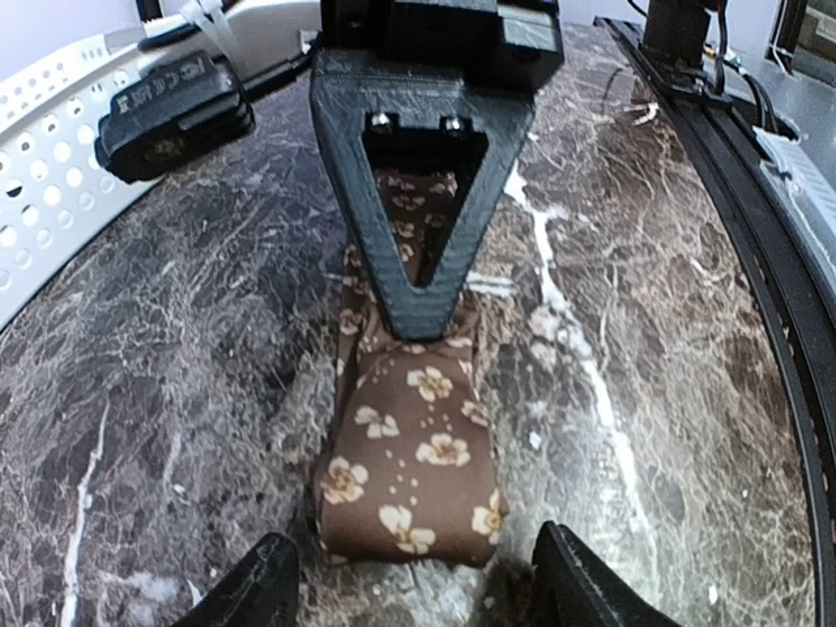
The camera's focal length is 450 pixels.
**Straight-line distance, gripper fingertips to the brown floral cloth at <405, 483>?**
2.2 cm

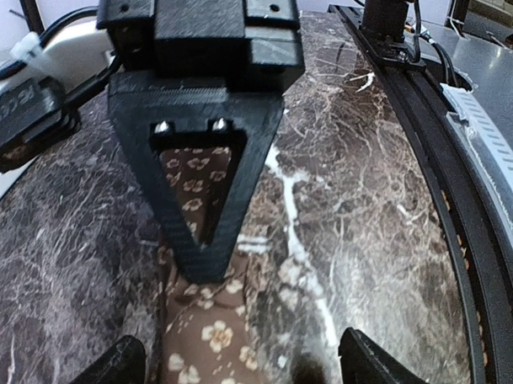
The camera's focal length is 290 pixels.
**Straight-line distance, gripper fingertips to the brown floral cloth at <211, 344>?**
1.3 cm

